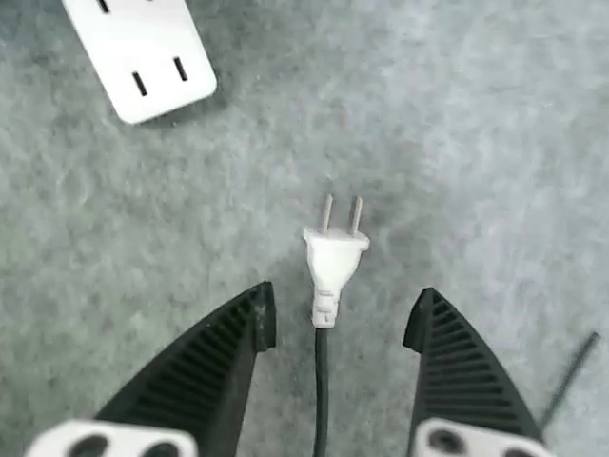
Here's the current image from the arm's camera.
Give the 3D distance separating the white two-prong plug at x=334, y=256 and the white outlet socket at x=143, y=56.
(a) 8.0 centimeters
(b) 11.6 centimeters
a
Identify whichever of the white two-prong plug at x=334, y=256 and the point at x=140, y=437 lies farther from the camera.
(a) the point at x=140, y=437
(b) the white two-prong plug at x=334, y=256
b
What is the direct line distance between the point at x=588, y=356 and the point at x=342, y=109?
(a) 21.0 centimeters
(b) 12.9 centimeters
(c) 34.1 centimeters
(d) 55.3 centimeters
a
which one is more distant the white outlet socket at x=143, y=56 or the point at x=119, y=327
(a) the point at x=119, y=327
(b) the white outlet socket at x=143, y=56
a
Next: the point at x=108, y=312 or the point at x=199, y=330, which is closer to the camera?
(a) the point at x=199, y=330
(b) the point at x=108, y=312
a
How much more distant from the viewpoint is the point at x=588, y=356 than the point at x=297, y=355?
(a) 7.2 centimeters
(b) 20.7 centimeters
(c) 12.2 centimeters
a
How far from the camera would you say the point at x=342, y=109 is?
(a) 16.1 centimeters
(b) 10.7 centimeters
a
